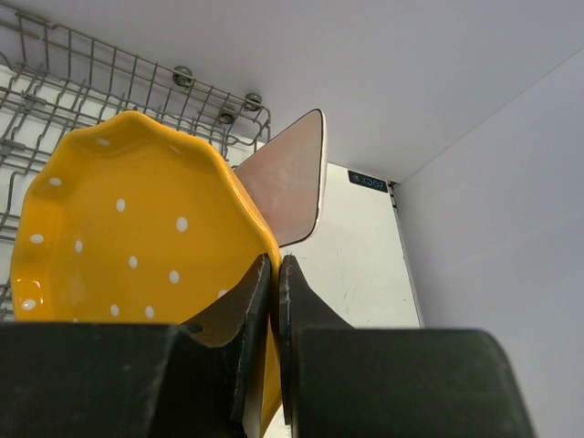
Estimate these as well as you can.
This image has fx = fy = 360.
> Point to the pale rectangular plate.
287,187
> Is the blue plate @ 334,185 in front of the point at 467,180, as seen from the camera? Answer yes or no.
Blue plate not visible.
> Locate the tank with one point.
Not in the image.
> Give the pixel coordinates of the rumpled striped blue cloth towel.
Not in view.
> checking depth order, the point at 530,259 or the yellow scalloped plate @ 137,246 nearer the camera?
The yellow scalloped plate @ 137,246.
